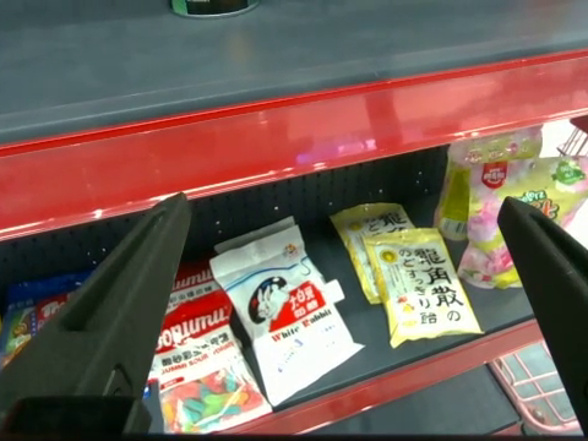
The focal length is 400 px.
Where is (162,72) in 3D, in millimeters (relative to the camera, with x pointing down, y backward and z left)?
(-79, -220, 70)

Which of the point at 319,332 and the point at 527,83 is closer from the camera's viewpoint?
the point at 527,83

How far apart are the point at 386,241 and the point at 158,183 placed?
494 millimetres

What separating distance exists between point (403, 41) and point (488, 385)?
2.940 ft

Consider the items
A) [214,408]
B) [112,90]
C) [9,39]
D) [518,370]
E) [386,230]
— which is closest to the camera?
[112,90]

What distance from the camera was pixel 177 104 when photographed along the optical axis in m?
0.19

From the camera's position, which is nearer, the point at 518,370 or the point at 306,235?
the point at 306,235

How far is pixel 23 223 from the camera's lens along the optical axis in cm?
18.6

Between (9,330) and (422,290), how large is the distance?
1.846 feet

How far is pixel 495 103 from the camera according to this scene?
0.738ft

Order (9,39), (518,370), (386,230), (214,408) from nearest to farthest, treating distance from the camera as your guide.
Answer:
(9,39), (214,408), (386,230), (518,370)

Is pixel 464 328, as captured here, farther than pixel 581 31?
Yes

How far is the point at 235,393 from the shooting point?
49.3 centimetres

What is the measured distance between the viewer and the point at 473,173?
0.52 m

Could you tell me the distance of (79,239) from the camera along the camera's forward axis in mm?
592

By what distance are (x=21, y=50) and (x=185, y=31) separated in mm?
99

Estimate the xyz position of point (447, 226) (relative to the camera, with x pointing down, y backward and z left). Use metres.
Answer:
(0.009, -0.646, -0.254)

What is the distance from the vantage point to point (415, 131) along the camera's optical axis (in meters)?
0.22

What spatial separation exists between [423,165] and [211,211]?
379 mm

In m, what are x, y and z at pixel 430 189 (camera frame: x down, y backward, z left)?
(-0.059, -0.744, -0.259)

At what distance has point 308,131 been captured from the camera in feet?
0.67

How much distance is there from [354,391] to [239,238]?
287 mm

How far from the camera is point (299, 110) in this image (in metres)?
0.20
